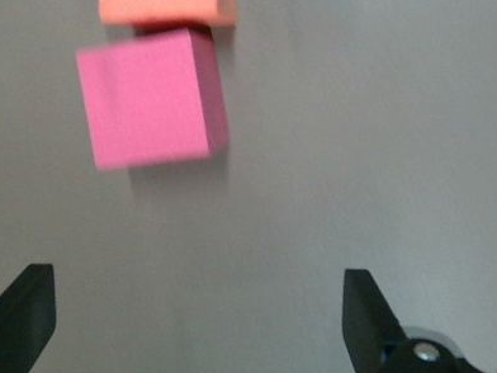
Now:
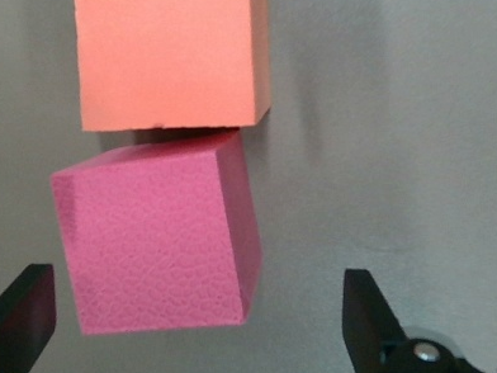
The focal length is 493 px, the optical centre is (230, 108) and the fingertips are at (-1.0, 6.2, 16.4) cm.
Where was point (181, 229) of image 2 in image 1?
[166, 88]
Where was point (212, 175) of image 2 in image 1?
[188, 53]
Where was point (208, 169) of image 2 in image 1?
[186, 49]
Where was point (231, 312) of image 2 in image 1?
[200, 146]
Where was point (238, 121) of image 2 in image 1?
[206, 15]
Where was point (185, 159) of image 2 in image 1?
[170, 42]
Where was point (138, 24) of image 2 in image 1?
out of view
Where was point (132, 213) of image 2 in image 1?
[133, 78]
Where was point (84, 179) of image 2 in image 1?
[100, 53]
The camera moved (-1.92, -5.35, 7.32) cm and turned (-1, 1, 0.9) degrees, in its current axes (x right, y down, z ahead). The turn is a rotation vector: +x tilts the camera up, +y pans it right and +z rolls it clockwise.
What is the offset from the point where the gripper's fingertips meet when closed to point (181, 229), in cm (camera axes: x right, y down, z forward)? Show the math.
Same point in image 1: (166, 88)
Lens distortion: small
Corrected for the turn = (166, 88) rotated by (1, -1, -0.9) degrees = (157, 80)
Parallax in y = 80 - 229 = -149 px
Pixels from centre = 80 - 108 = -28 px
Depth = (focal length * move down - pixels from centre * move ahead) / parallax = (493 * (-5.35) - (-28) * 7.32) / (-149) = (-2637.55 - (-204.96)) / (-149) = -2432.59 / (-149) = 16.3 cm
Right of the camera = (x - centre x) * depth / focal length = (181 - 230) * 16.3 / 493 = -1.6 cm
Down from the camera = (y - centre y) * depth / focal length = (229 - 108) * 16.3 / 493 = 4.0 cm
Offset = (right, down, depth) - fingertips = (-1.6, 4.0, 16.3) - (-1.0, 6.2, 16.4) = (-0.6, -2.2, -0.1) cm
Between the fingers? no
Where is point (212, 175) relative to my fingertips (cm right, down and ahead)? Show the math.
Same point in image 1: (188, 53)
Lens distortion: small
Corrected for the turn = (188, 53) rotated by (1, -1, -0.9) degrees = (178, 45)
Parallax in y = 45 - 175 = -130 px
Pixels from centre = 45 - 108 = -63 px
Depth = (focal length * move down - pixels from centre * move ahead) / parallax = (493 * (-5.35) - (-63) * 7.32) / (-130) = (-2637.55 - (-461.16)) / (-130) = -2176.39 / (-130) = 16.7 cm
Right of the camera = (x - centre x) * depth / focal length = (212 - 230) * 16.7 / 493 = -0.6 cm
Down from the camera = (y - centre y) * depth / focal length = (175 - 108) * 16.7 / 493 = 2.3 cm
Offset = (right, down, depth) - fingertips = (-0.6, 2.3, 16.7) - (-1.0, 6.2, 16.4) = (0.4, -3.9, 0.3) cm
Between the fingers? no
